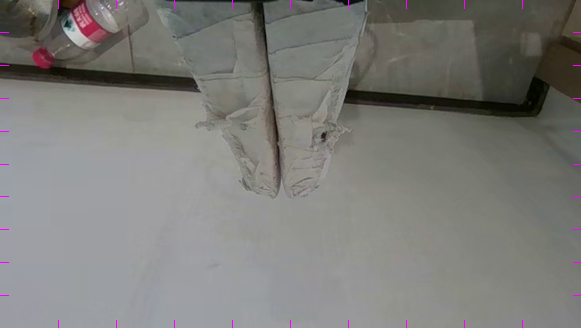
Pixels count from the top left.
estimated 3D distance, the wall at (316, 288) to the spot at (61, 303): 0.214m.
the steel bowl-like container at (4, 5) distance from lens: 0.623m.
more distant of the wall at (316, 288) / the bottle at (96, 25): The bottle.
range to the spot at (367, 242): 0.411m.
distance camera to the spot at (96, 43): 0.693m.
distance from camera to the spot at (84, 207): 0.432m.
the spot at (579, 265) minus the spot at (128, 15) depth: -0.291m.
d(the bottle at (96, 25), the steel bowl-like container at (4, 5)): 0.128m.
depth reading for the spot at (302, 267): 0.375m.
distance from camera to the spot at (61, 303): 0.325m.
